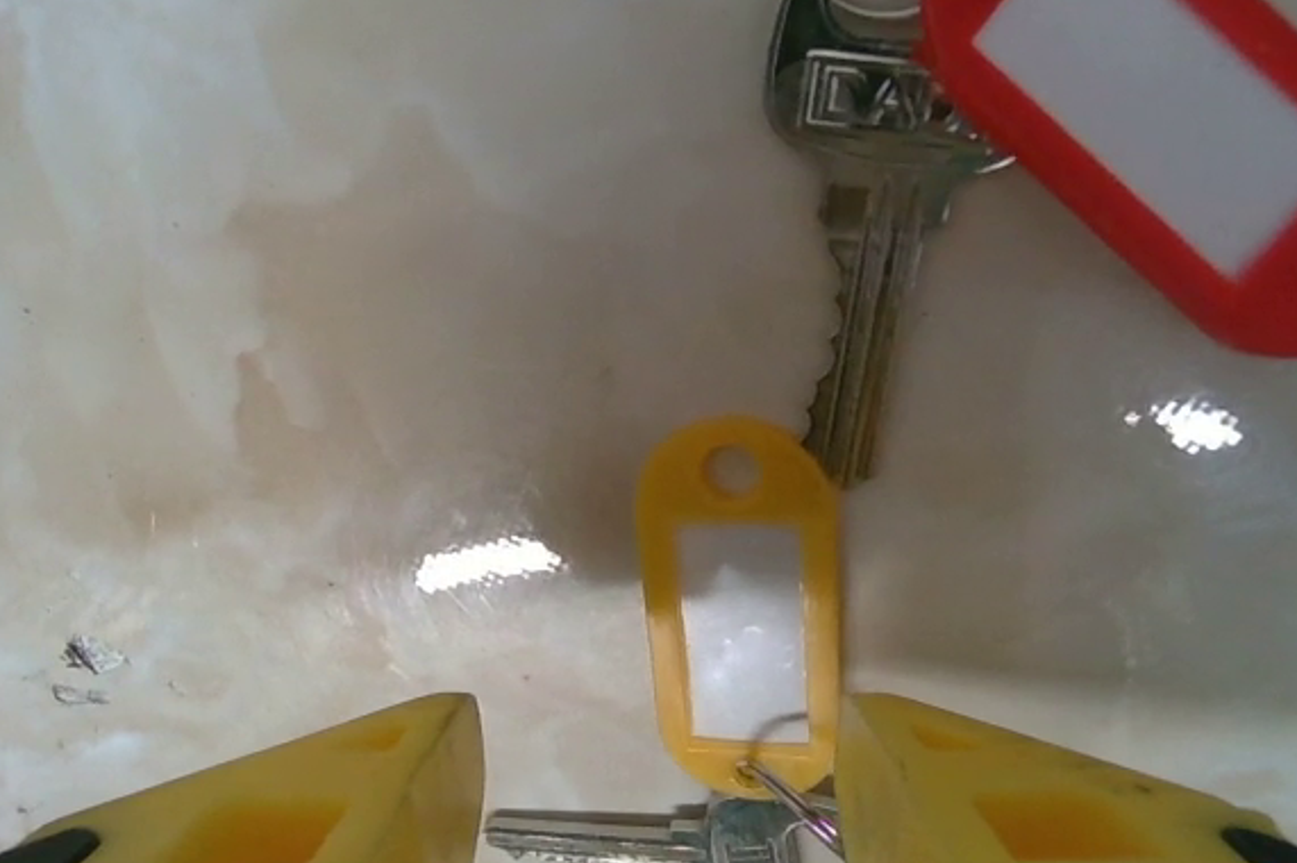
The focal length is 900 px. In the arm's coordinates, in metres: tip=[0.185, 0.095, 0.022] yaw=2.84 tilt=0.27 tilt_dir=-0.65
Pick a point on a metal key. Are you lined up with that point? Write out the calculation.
Metal key: at (737, 852)
Spot straight below the gripper: (689, 652)
Gap right in the image ≈ 0.007 m
Gap up in the image ≈ -0.031 m
Image right, in the arm's axes = (cos(yaw), sin(yaw)) = (cos(2.84), sin(2.84)) = (-0.955, 0.297)
Image up, in the arm's axes = (-sin(yaw), cos(yaw)) = (-0.297, -0.955)
Move = gap right · image right + gap up · image up = 0.007 · (-0.955, 0.297) + (-0.031) · (-0.297, -0.955) = (0.003, 0.032) m
New position = tip + move = (0.185, 0.095) + (0.003, 0.032) = (0.188, 0.127) m
Length of the move = √(0.003² + 0.032²) = 0.032 m
Lined up (within 0.02 m)? 0.032 ≥ 0.02, so no
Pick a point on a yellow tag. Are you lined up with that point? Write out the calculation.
Yellow tag: at (732, 478)
Spot straight below the gripper: (689, 652)
Gap right in the image ≈ 0.004 m
Gap up in the image ≈ 0.023 m
Image right, in the arm's axes = (cos(yaw), sin(yaw)) = (cos(2.84), sin(2.84)) = (-0.955, 0.297)
Image up, in the arm's axes = (-sin(yaw), cos(yaw)) = (-0.297, -0.955)
Move = gap right · image right + gap up · image up = 0.004 · (-0.955, 0.297) + 0.023 · (-0.297, -0.955) = (-0.011, -0.021) m
New position = tip + move = (0.185, 0.095) + (-0.011, -0.021) = (0.174, 0.074) m
Length of the move = √((-0.011)² + (-0.021)²) = 0.024 m
Lined up (within 0.02 m)? 0.024 ≥ 0.02, so no
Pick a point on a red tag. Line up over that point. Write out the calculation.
Red tag: at (1116, 57)
Spot straight below the gripper: (689, 652)
Gap right in the image ≈ 0.035 m
Gap up in the image ≈ 0.066 m
Image right, in the arm's axes = (cos(yaw), sin(yaw)) = (cos(2.84), sin(2.84)) = (-0.955, 0.297)
Image up, in the arm's axes = (-sin(yaw), cos(yaw)) = (-0.297, -0.955)
Move = gap right · image right + gap up · image up = 0.035 · (-0.955, 0.297) + 0.066 · (-0.297, -0.955) = (-0.053, -0.053) m
New position = tip + move = (0.185, 0.095) + (-0.053, -0.053) = (0.132, 0.042) m
Length of the move = √((-0.053)² + (-0.053)²) = 0.075 m
Lined up already (within 0.02 m)? 0.075 ≥ 0.02, so no
